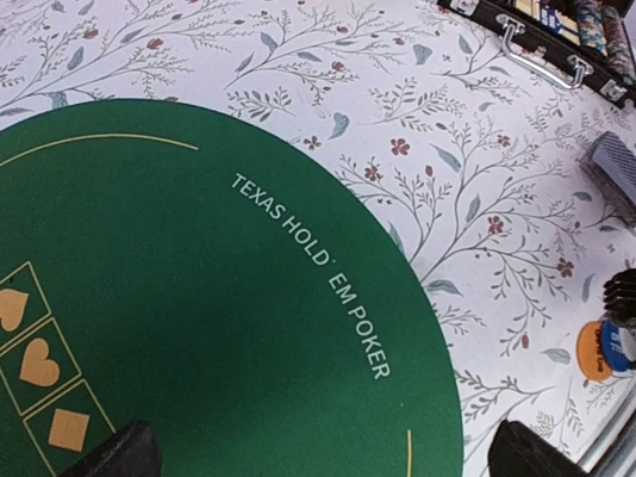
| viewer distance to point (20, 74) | 28.6cm. |
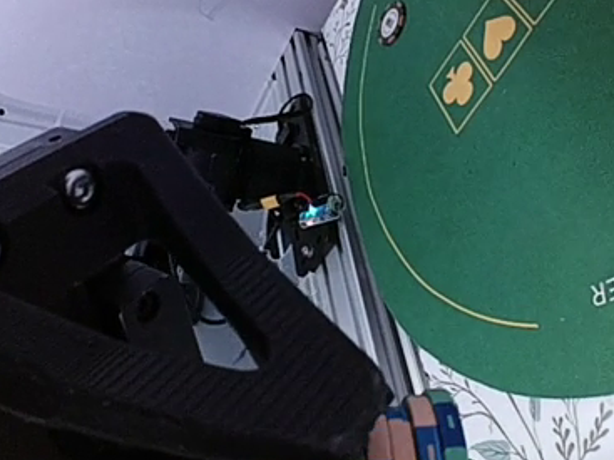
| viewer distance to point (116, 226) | 10.0cm. |
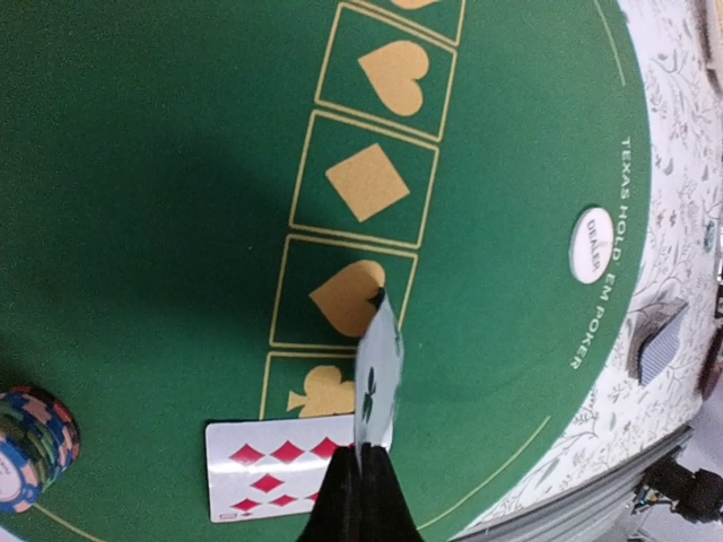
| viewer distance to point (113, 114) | 10.0cm. |
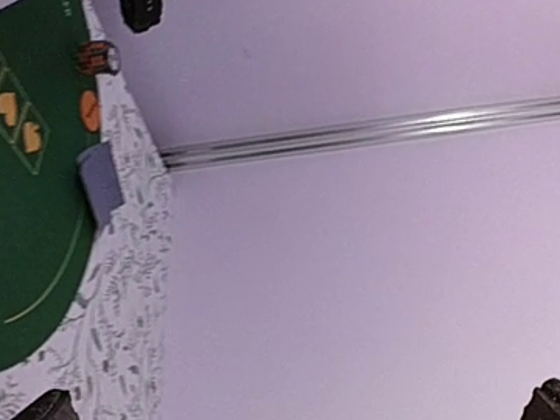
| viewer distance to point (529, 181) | 81.0cm. |
